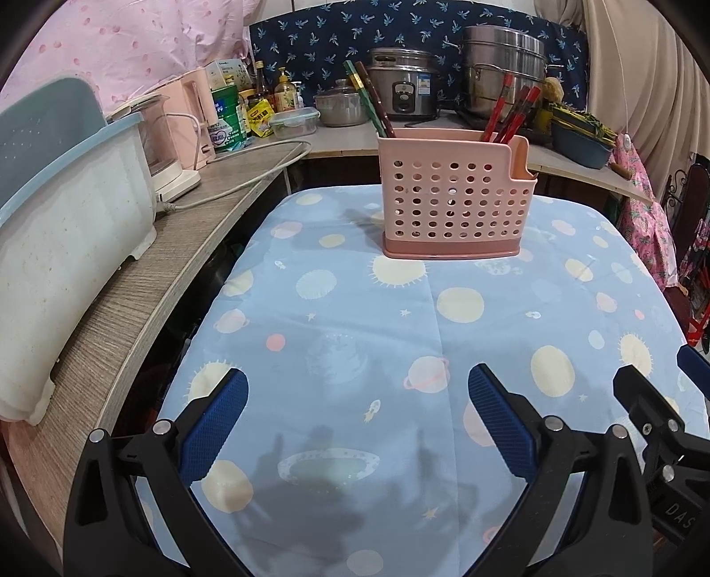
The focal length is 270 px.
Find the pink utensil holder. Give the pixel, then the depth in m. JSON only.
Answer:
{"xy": [452, 199], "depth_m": 0.267}

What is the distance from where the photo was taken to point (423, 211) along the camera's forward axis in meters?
0.283

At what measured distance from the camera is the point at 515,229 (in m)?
0.295

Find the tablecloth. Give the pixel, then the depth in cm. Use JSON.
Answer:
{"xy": [355, 337], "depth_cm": 25.1}

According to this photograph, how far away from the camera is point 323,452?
178mm

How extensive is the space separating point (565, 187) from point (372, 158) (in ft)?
1.953

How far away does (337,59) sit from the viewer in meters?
0.824

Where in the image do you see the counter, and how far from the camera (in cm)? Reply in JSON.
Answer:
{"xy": [337, 137], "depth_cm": 64.1}

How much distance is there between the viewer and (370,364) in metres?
0.229

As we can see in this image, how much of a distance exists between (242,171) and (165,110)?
0.236m

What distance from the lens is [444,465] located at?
0.528ft

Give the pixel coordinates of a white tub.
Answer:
[66, 222]

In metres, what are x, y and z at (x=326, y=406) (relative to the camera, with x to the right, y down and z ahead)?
(-0.024, 0.096, 0.205)

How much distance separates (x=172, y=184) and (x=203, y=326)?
31.0 centimetres

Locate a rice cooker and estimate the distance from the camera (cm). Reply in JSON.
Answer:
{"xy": [401, 88], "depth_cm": 66.1}

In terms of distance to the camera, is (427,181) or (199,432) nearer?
(199,432)

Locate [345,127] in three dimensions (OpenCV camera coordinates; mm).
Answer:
(-30, -484, 725)

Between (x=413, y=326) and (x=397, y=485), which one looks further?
(x=413, y=326)

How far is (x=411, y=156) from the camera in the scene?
24.1 cm

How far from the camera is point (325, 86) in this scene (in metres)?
0.939

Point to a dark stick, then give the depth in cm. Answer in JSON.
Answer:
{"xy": [376, 98], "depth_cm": 24.6}

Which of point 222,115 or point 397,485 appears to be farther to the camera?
point 222,115

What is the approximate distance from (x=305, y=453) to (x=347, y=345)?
0.104 m
